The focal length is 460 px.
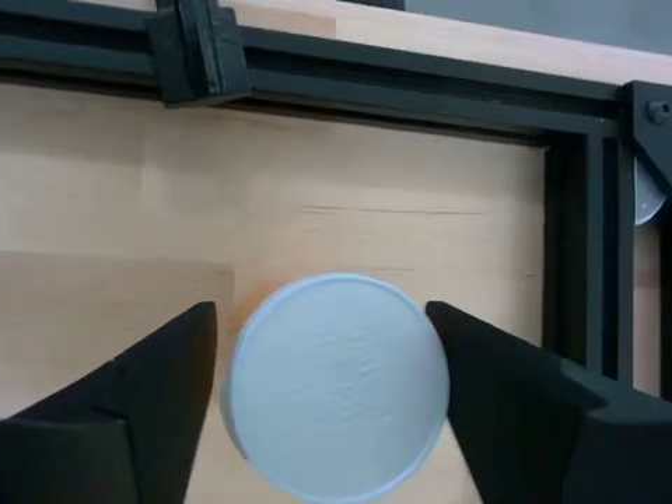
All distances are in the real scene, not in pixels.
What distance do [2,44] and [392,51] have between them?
0.400 feet

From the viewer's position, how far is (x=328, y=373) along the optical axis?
9.2cm

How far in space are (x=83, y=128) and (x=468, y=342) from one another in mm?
134

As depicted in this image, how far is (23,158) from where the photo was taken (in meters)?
0.137

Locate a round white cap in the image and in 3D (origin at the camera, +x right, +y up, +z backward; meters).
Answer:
(336, 385), at (0.000, -0.027, -0.092)

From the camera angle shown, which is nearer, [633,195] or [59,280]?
[59,280]

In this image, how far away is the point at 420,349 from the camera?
9.6cm

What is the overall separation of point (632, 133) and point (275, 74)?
126 millimetres

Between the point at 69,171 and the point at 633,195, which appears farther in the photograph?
the point at 633,195

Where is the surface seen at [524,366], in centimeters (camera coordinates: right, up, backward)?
(3.0, -1.8, -7.6)

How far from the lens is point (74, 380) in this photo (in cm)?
13.8

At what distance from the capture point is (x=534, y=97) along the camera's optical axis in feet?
0.573

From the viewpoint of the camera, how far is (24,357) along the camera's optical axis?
0.135 m

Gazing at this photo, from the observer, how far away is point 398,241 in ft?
0.564

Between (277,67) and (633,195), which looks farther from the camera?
(633,195)

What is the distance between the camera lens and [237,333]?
154 mm

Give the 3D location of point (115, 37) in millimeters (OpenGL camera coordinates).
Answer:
(-68, 67, -135)
